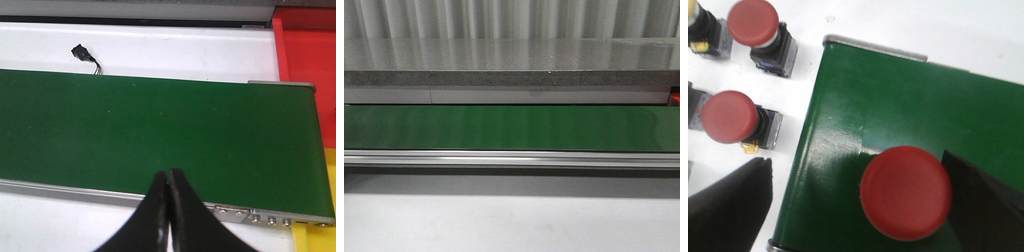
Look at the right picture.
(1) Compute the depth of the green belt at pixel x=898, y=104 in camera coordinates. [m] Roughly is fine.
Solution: 0.19 m
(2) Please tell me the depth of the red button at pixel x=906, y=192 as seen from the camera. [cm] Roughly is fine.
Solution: 10 cm
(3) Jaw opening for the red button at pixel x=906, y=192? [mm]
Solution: 36 mm
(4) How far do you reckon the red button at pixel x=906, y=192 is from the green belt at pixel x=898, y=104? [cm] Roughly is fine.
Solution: 10 cm
